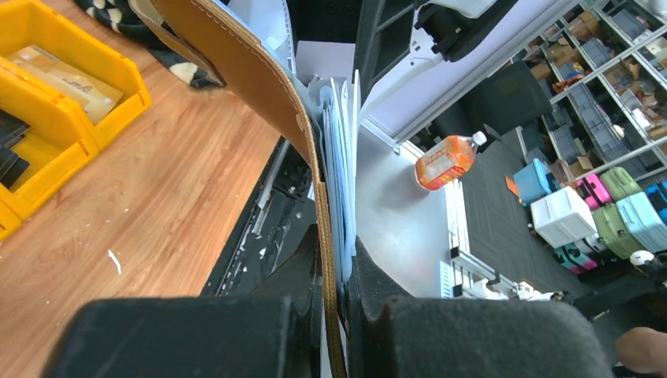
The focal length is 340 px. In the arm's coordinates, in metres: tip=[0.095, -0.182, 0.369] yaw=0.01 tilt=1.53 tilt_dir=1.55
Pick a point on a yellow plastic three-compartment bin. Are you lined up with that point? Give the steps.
Yellow plastic three-compartment bin: at (63, 142)
Where the gripper would land, going straight down: (157, 363)
Error right in the image ≈ -0.190 m
Error up in the image ≈ 0.223 m
Image right, in the arm's axes = (cos(yaw), sin(yaw)) = (cos(0.01), sin(0.01)) = (1.000, 0.010)
Image up, in the arm's axes = (-sin(yaw), cos(yaw)) = (-0.010, 1.000)
Move = error right · image right + error up · image up = -0.190 · (1.000, 0.010) + 0.223 · (-0.010, 1.000) = (-0.192, 0.221) m
Target = tip + move = (0.095, -0.182) + (-0.192, 0.221) = (-0.097, 0.039) m
Distance to move = √((-0.192)² + 0.221²) = 0.293 m
Lined up (within 0.02 m)? 0.293 ≥ 0.02, so no
